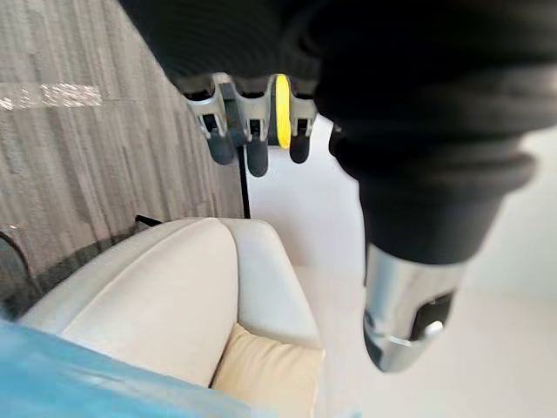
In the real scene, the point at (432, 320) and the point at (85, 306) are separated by fifty-nine centimetres, point to point.
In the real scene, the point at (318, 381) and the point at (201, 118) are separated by one hundred three centimetres, point to point.
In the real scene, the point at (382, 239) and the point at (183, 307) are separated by sixty-eight centimetres, point to point.
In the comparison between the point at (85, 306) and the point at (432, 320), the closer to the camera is the point at (432, 320).
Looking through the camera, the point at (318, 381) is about ninety-three centimetres away.
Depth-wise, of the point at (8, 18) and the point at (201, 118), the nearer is the point at (201, 118).
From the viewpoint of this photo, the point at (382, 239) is six centimetres away.
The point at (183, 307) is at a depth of sixty-five centimetres.
